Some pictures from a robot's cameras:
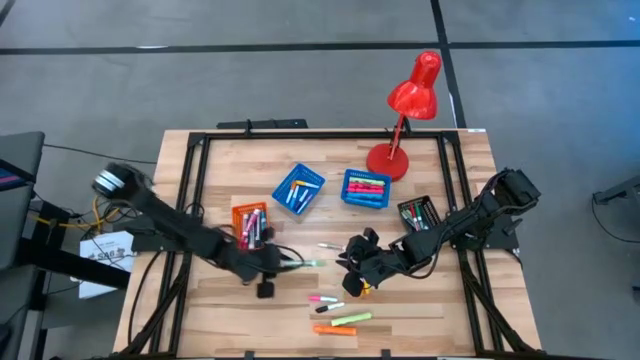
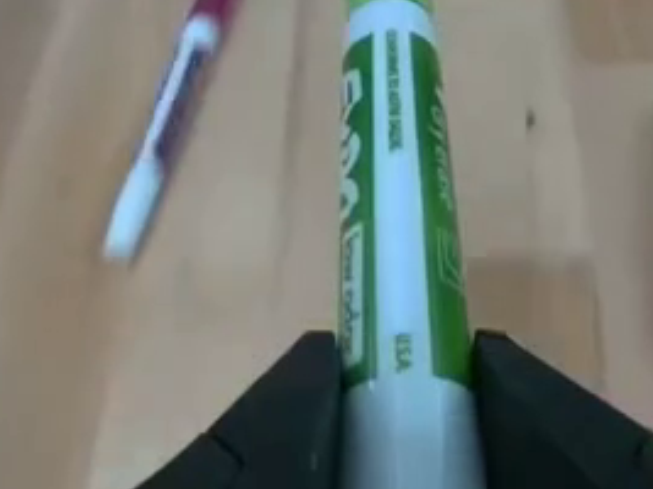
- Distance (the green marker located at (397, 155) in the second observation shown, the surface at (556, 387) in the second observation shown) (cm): 4
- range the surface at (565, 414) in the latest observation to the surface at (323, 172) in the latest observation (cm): 17
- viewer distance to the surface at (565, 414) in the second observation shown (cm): 8
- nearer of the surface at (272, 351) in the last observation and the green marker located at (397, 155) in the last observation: green marker located at (397, 155) in the last observation
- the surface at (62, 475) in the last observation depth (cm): 20
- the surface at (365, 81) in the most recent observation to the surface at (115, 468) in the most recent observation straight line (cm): 13
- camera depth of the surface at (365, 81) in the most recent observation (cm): 12
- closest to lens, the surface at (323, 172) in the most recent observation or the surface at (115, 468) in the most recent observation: surface at (115, 468) in the most recent observation
